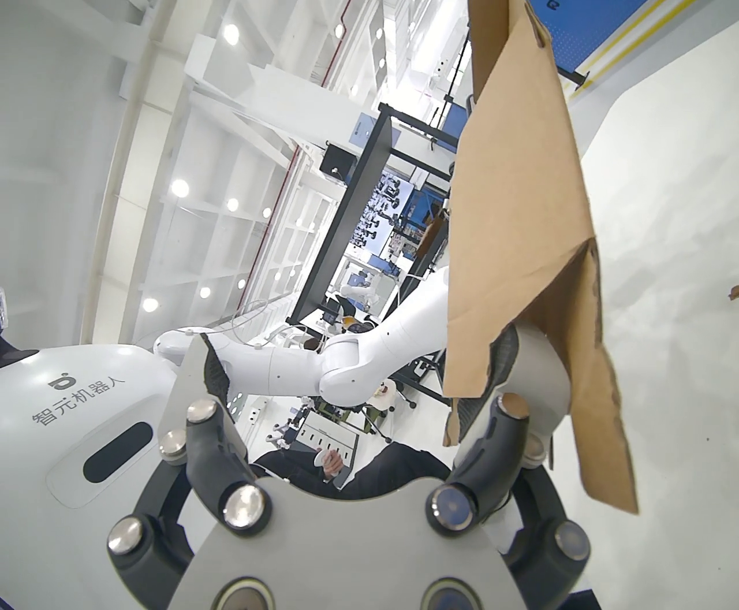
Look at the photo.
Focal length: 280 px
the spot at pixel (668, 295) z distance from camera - 24.6 cm
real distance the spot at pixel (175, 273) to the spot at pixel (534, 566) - 498.1 cm
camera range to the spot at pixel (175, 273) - 410.1 cm
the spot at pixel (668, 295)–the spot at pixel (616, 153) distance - 29.2 cm
